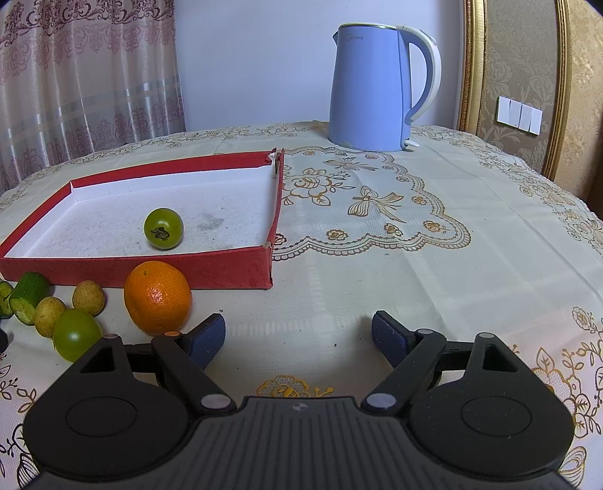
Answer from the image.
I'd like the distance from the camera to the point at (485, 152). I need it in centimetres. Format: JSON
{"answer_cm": 49.1}
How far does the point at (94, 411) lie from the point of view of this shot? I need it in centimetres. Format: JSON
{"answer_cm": 4.3}
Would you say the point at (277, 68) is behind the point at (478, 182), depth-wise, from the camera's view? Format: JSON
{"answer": true}
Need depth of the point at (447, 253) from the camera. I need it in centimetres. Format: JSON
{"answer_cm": 21.3}
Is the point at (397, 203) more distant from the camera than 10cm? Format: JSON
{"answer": true}
